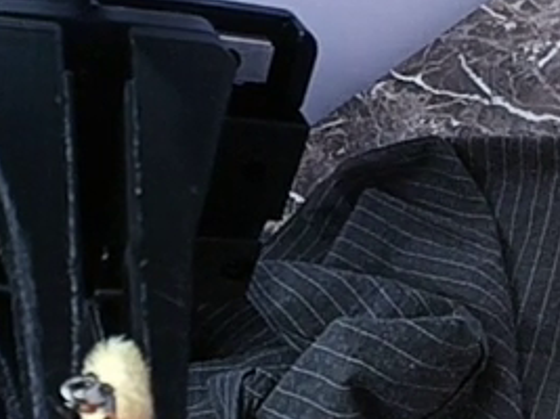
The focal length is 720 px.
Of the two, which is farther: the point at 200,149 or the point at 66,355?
the point at 200,149

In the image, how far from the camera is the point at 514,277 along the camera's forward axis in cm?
40.9

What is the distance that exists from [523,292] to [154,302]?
0.342 metres

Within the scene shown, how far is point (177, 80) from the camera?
4.74 inches

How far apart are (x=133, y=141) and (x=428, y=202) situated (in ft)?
1.254

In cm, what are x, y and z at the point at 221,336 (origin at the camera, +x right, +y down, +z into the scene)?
(-3.6, 8.0, 44.8)

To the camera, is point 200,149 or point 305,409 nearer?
point 200,149

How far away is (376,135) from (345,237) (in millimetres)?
184

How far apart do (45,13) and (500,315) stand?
12.34 inches

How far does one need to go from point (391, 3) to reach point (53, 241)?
645mm

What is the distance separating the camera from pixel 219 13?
0.153 metres

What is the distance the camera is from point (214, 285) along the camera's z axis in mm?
169

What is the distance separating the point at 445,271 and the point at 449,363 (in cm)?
13.1

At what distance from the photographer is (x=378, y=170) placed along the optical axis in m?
0.483

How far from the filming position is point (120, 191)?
109mm

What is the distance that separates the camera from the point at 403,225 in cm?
45.6

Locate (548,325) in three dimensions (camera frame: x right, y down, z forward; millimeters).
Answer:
(152, 63, 383)

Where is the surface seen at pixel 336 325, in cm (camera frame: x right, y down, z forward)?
(2.3, 4.6, 28.5)

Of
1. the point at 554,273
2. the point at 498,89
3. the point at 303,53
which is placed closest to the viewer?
the point at 303,53

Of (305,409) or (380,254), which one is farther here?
(380,254)

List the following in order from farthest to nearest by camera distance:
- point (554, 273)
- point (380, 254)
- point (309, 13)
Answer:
point (309, 13) → point (380, 254) → point (554, 273)

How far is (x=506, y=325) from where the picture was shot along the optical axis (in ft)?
1.209

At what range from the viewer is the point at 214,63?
0.414ft
